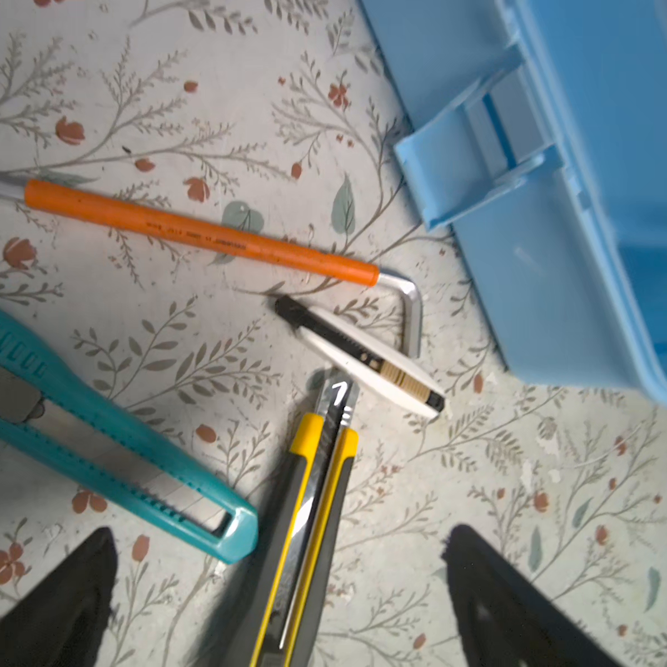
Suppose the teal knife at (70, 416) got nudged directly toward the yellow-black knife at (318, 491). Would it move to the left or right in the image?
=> Right.
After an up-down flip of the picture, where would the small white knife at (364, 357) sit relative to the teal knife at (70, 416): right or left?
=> Right.
